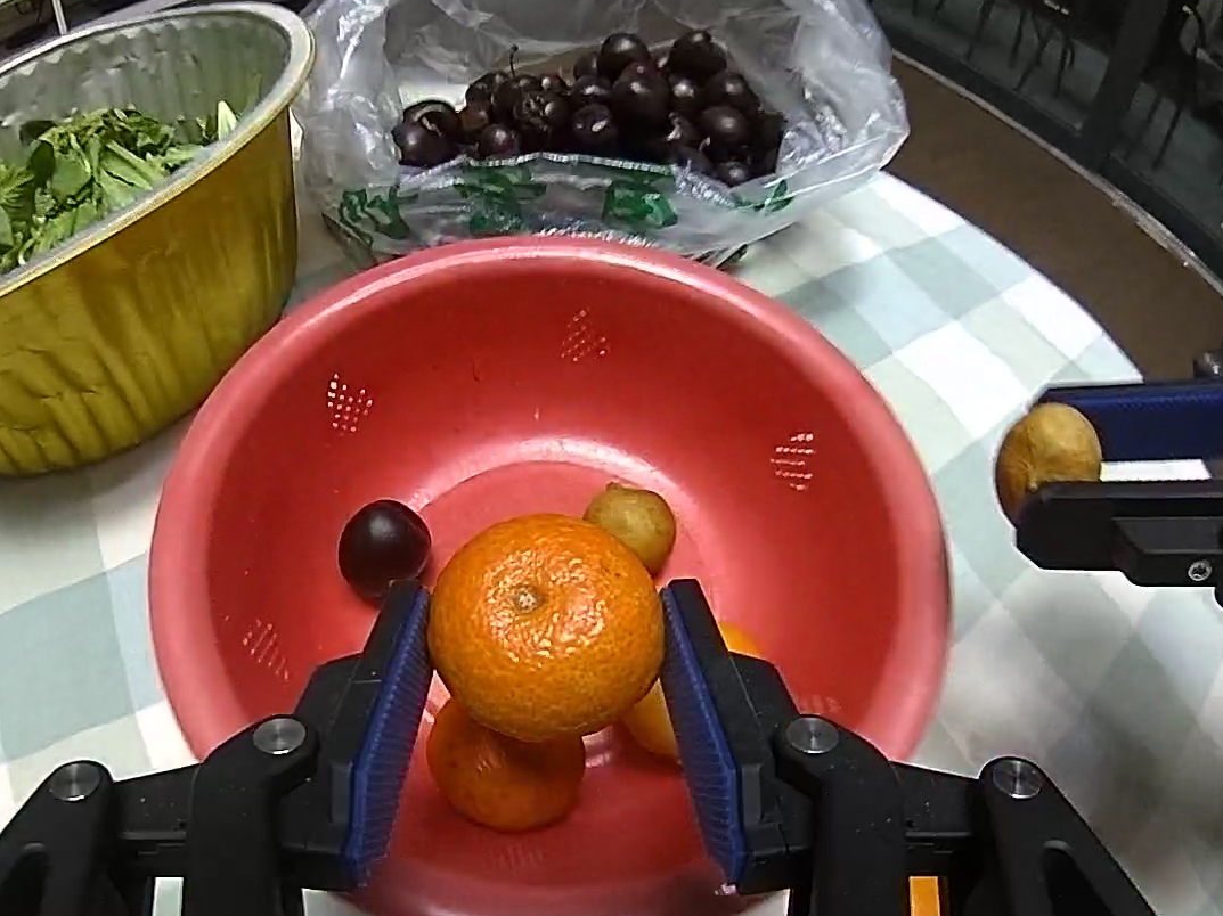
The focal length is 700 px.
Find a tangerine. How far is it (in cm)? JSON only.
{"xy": [548, 630], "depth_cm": 10.3}
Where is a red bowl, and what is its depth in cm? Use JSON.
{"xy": [479, 384], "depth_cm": 23.4}
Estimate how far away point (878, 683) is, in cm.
13.7
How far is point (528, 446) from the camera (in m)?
0.239
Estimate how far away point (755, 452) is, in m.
0.214
